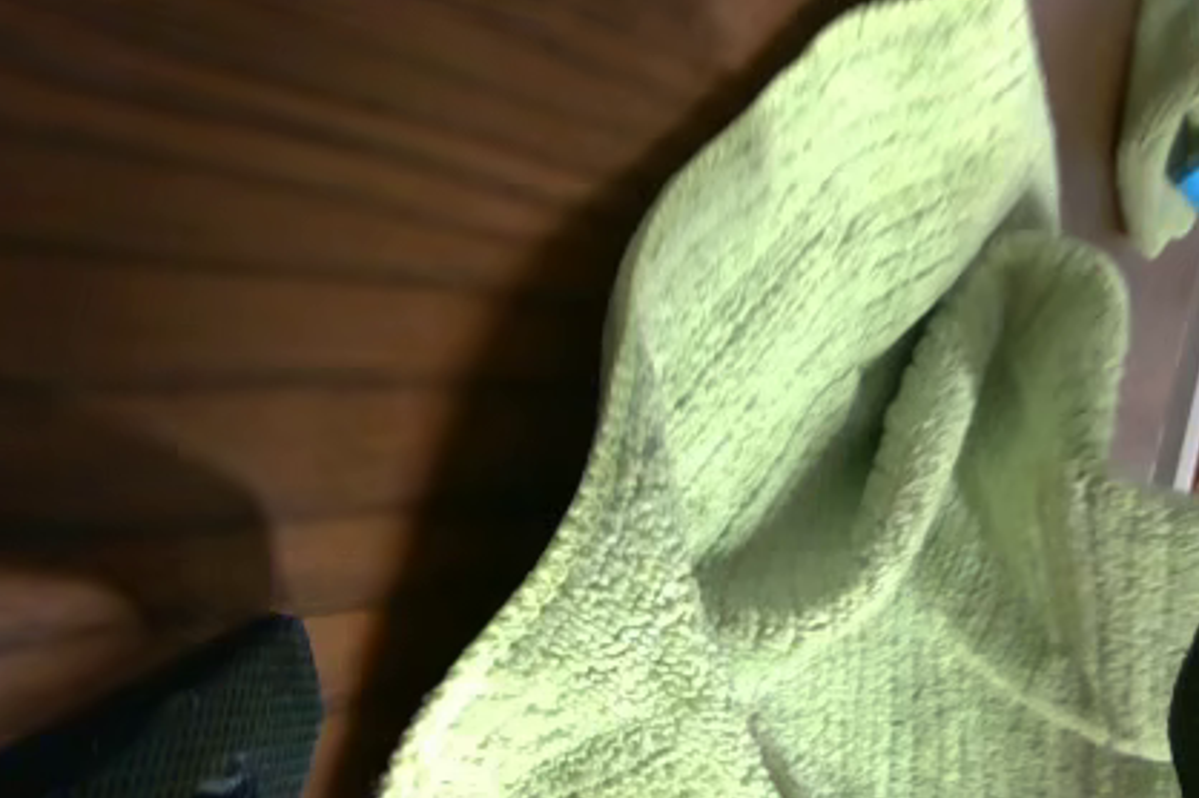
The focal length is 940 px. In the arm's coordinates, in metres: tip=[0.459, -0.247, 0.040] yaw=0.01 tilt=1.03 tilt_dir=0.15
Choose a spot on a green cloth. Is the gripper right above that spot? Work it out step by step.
Green cloth: at (922, 647)
Where the gripper would land: (407, 531)
Offset right in the image: about 0.117 m
Offset up in the image: about -0.081 m
Image right, in the arm's axes = (cos(yaw), sin(yaw)) = (cos(0.01), sin(0.01)) = (1.000, 0.010)
Image up, in the arm's axes = (-sin(yaw), cos(yaw)) = (-0.010, 1.000)
Move = offset right * image right + offset up * image up = 0.117 * (1.000, 0.010) + (-0.081) * (-0.010, 1.000) = (0.118, -0.080) m
Target = tip + move = (0.459, -0.247) + (0.118, -0.080) = (0.577, -0.327) m
Length of the move = sqrt(0.118^2 + (-0.080)^2) = 0.143 m
Lined up (within 0.02 m)? 0.143 >= 0.02, so no
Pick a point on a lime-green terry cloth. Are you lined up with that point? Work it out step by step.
Lime-green terry cloth: at (1183, 55)
Where the gripper would land: (407, 531)
Offset right in the image: about 0.380 m
Offset up in the image: about 0.048 m
Image right, in the arm's axes = (cos(yaw), sin(yaw)) = (cos(0.01), sin(0.01)) = (1.000, 0.010)
Image up, in the arm's axes = (-sin(yaw), cos(yaw)) = (-0.010, 1.000)
Move = offset right * image right + offset up * image up = 0.380 * (1.000, 0.010) + 0.048 * (-0.010, 1.000) = (0.380, 0.052) m
Target = tip + move = (0.459, -0.247) + (0.380, 0.052) = (0.839, -0.195) m
Length of the move = sqrt(0.380^2 + 0.052^2) = 0.384 m
Lined up (within 0.02 m)? 0.384 >= 0.02, so no
